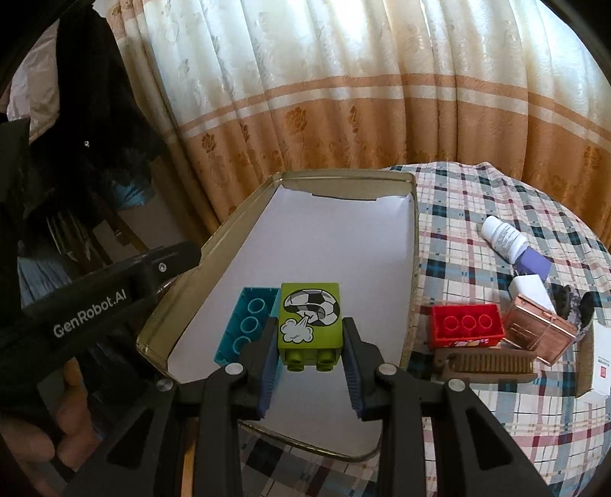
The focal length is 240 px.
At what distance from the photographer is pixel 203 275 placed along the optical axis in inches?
8.90

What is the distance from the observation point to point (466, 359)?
0.14m

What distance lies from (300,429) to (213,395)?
0.319ft

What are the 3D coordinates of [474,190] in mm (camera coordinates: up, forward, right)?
(113, 284, 258)

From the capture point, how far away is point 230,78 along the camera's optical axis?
53.4cm

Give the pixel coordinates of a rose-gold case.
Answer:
(539, 332)

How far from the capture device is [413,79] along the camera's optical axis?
38.3cm

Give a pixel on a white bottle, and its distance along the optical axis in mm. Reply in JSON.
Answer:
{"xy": [500, 237], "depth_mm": 190}

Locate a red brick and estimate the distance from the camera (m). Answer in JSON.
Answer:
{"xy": [465, 325], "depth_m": 0.148}

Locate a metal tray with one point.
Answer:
(411, 244)

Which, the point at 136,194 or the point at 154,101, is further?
the point at 154,101

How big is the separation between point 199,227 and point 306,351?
131.4 centimetres

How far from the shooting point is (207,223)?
1.13 meters

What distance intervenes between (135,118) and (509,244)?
873 millimetres

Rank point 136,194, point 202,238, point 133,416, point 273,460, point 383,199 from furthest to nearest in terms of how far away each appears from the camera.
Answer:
point 202,238 → point 136,194 → point 383,199 → point 273,460 → point 133,416

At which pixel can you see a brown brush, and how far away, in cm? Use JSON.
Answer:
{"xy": [488, 363], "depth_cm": 12.6}

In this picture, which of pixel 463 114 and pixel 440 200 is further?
pixel 463 114

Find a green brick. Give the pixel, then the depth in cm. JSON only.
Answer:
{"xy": [309, 317], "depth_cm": 10.8}

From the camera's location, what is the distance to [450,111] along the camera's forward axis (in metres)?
0.39

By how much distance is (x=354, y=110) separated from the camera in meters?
0.50

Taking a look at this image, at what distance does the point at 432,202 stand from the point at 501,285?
15.6 centimetres

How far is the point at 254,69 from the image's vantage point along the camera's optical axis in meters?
0.52

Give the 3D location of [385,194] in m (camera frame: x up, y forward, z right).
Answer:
(0.090, 0.284, 0.100)
